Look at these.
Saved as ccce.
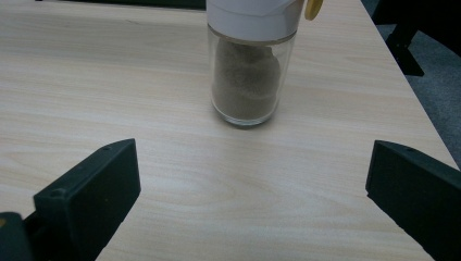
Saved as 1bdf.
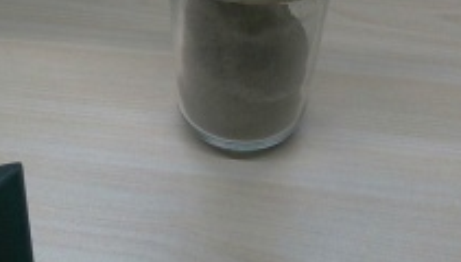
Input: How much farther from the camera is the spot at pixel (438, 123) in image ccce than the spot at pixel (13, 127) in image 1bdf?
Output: 0.81 metres
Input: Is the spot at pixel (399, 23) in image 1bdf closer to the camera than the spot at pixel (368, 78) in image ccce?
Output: No
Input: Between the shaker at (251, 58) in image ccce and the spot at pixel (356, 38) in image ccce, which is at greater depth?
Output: The spot at pixel (356, 38) in image ccce
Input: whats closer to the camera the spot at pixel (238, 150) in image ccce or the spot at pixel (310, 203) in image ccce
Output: The spot at pixel (310, 203) in image ccce
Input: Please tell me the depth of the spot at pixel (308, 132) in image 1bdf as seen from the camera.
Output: 0.21 metres
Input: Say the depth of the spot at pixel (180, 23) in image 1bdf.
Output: 0.16 metres
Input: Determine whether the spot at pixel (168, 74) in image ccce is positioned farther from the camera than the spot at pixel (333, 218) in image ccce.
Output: Yes
